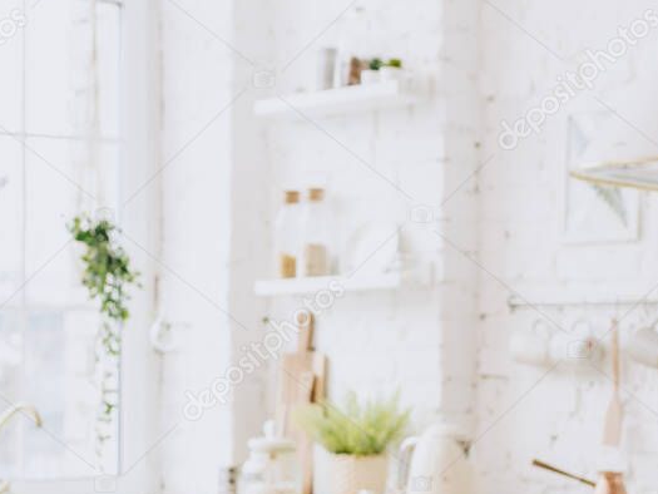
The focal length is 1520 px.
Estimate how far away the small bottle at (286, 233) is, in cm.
441.0
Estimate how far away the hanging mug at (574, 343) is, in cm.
387.7
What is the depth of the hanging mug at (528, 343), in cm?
397.3
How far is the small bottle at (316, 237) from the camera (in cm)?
435.9
